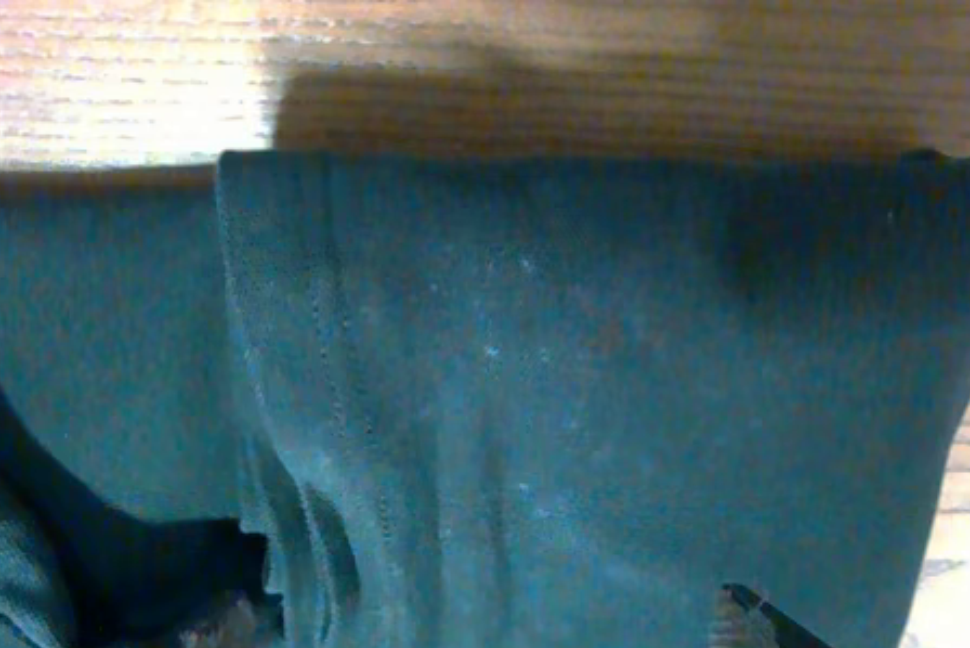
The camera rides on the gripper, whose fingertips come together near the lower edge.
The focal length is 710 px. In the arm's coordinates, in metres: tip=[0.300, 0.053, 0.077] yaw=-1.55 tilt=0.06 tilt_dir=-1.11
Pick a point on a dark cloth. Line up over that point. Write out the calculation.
Dark cloth: pixel (559, 389)
Going straight down, the gripper lands at: (463, 436)
Offset right in the image ≈ 0.020 m
Offset up in the image ≈ 0.012 m
Image right, in the arm's axes = (cos(yaw), sin(yaw)) = (cos(-1.55), sin(-1.55)) = (0.021, -1.000)
Image up, in the arm's axes = (-sin(yaw), cos(yaw)) = (1.000, 0.021)
Move = offset right · image right + offset up · image up = 0.020 · (0.021, -1.000) + 0.012 · (1.000, 0.021) = (0.012, -0.020) m
New position = tip + move = (0.300, 0.053) + (0.012, -0.020) = (0.312, 0.033) m
Distance to move = √(0.012² + (-0.020)²) = 0.023 m
Lined up to begin with (within 0.02 m)? 0.023 ≥ 0.02, so no
